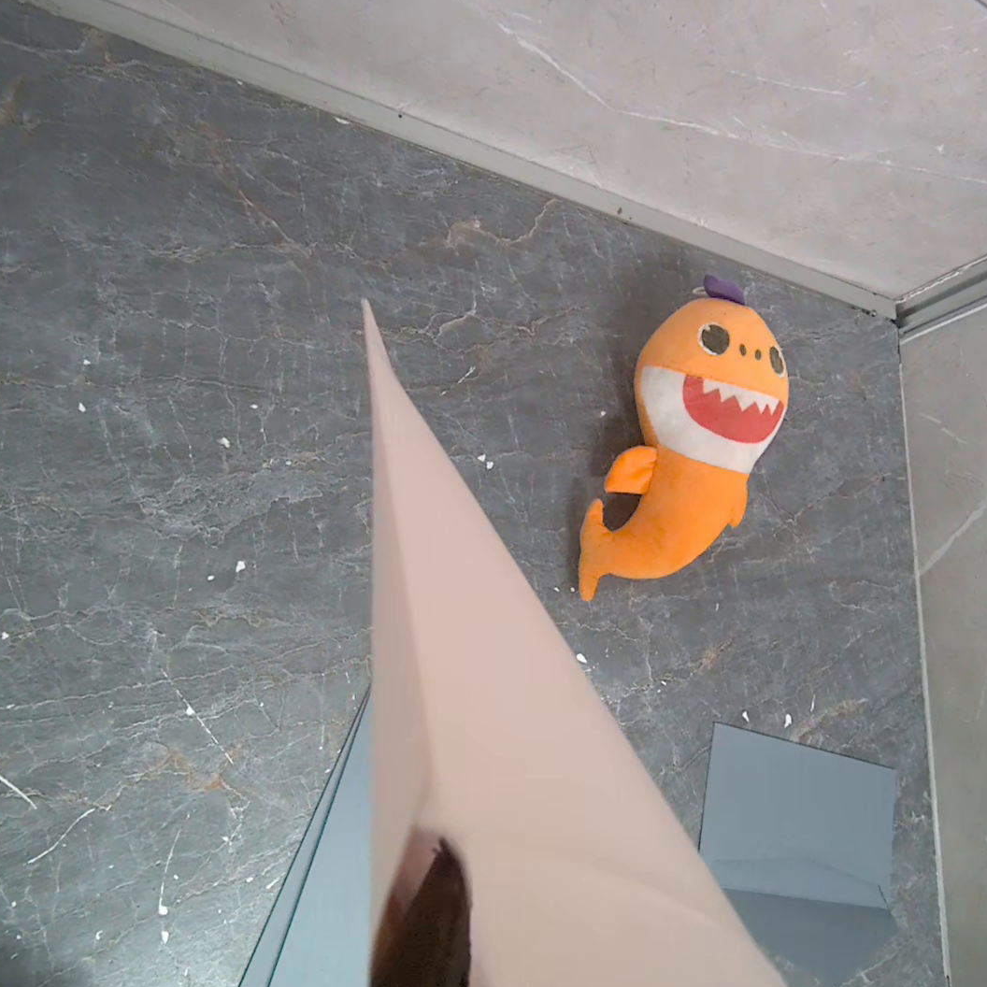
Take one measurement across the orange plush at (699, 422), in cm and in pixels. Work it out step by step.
Actual size: about 20.5 cm
Edge pixels: (648, 578), (741, 295)
Size in the image = sqrt((741 - 648)^2 + (578 - 295)^2) = 298 px
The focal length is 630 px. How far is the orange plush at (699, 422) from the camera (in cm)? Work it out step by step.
Distance from the camera = focal length * actual size / size in the image = 630 * 20.5 / 298 = 43.3 cm
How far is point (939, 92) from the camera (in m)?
0.450
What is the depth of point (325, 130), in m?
0.423
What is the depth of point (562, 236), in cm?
49.8
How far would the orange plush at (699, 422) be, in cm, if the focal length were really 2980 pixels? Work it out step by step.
Distance from the camera = focal length * actual size / size in the image = 2980 * 20.5 / 298 = 205.0 cm
